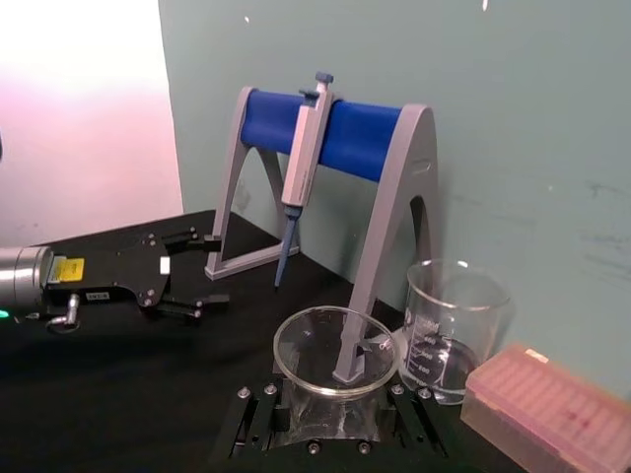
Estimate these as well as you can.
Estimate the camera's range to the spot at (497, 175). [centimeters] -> approximately 37.8 cm
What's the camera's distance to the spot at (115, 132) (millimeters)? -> approximately 937 mm
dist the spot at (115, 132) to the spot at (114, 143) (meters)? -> approximately 0.026 m
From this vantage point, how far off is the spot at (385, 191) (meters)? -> approximately 0.344 m
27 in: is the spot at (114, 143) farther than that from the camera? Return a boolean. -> true
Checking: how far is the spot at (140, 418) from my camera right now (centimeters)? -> approximately 35.3 cm
